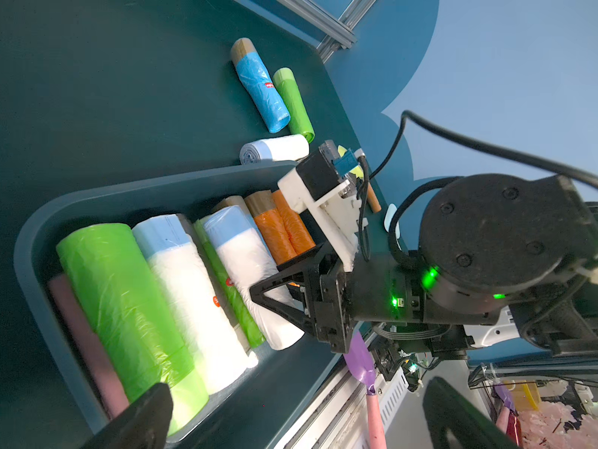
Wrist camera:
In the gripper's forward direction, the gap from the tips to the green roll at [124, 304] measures 7.1 centimetres.
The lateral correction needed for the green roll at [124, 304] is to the left.
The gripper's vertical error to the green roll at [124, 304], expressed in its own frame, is 2.2 centimetres down.
